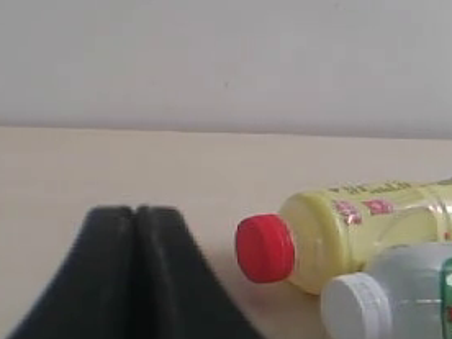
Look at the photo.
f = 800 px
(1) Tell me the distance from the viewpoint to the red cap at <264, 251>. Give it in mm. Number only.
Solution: 491
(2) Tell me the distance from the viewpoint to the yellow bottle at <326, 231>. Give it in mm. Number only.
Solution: 489
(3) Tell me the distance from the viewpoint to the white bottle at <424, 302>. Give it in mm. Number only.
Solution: 436
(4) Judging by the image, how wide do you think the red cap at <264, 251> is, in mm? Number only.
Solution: 37
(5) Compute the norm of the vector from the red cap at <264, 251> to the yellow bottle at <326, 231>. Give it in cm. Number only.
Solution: 3.9
